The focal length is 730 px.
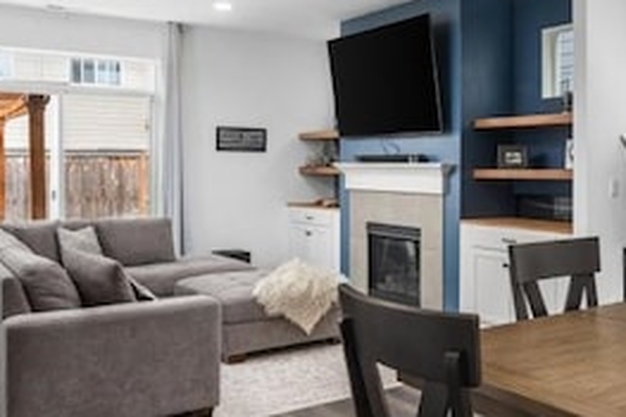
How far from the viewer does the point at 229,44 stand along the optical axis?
7.49m

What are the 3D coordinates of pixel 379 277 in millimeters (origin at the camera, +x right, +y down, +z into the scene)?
(601, 588, 6320)

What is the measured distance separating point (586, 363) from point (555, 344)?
0.22 m

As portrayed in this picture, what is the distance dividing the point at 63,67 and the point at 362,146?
2.76 m

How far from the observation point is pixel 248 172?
7685 mm

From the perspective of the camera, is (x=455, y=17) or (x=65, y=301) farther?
(x=455, y=17)

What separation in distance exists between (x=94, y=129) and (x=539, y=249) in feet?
17.5

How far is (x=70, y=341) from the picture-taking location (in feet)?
11.5

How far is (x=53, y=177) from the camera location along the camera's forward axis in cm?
698

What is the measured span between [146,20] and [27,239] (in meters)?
2.39

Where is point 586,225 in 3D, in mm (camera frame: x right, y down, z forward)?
(1653, 104, 4202)

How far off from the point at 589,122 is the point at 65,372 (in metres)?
3.04

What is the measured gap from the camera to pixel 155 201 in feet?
23.8

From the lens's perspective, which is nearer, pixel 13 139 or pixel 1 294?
pixel 1 294

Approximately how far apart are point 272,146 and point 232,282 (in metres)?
2.72

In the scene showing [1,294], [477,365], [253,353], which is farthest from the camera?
[253,353]

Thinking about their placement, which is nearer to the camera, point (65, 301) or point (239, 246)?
point (65, 301)

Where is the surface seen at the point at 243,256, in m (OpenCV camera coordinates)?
(-0.62, 0.45, 7.35)

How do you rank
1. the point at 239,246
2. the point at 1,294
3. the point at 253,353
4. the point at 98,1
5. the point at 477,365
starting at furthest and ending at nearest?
the point at 239,246 > the point at 98,1 > the point at 253,353 > the point at 1,294 > the point at 477,365

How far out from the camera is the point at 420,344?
1425 millimetres

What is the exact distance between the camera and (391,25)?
5618 millimetres

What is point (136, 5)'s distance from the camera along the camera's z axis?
21.0 feet

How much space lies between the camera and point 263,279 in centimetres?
511
